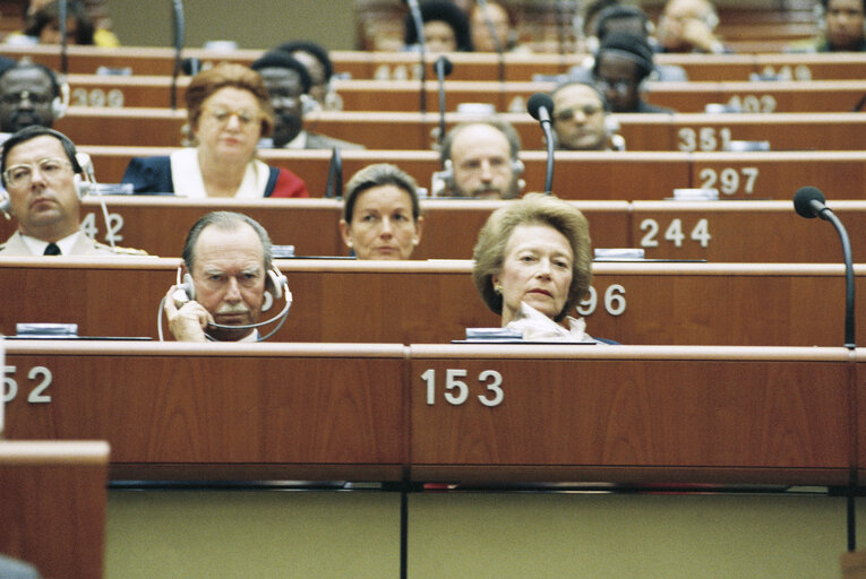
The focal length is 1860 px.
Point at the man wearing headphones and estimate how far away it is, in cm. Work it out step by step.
Location: (222, 279)
Opposite edges: (202, 340), (243, 215)
Apparent size = √((243 - 202)² + (340 - 215)²) = 132 px
True size ≈ 25.8 cm
Depth = focal length × true size / apparent size = 1860 × 25.8 / 132 = 363.5 cm
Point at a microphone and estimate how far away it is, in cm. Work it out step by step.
Location: (819, 209)
Opposite edges: (811, 187), (855, 346)
Apparent size = √((855 - 811)² + (346 - 187)²) = 165 px
True size ≈ 31.9 cm
Depth = focal length × true size / apparent size = 1860 × 31.9 / 165 = 359.6 cm
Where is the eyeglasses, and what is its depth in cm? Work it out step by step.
Location: (229, 114)
Opposite edges: (205, 112), (260, 118)
Apparent size = √((260 - 205)² + (118 - 112)²) = 55 px
True size ≈ 14.0 cm
Depth = focal length × true size / apparent size = 1860 × 14.0 / 55 = 473.5 cm
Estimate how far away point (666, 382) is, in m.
3.168
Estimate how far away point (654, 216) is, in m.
4.294
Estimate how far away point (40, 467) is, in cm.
264.8
